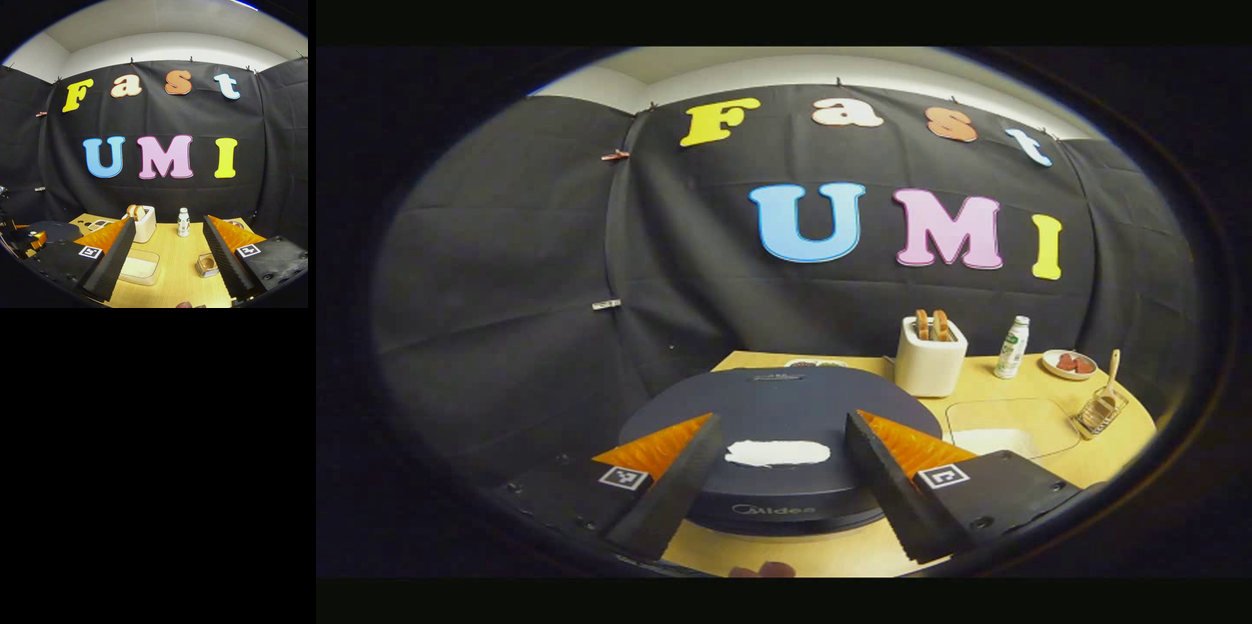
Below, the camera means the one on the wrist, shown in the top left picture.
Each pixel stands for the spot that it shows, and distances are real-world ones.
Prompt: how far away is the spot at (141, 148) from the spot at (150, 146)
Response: 0.067 meters

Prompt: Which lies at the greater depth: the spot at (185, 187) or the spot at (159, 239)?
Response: the spot at (185, 187)

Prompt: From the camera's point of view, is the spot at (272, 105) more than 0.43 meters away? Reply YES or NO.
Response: YES

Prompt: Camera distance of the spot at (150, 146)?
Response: 0.911 meters

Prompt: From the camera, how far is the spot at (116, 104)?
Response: 0.934 meters

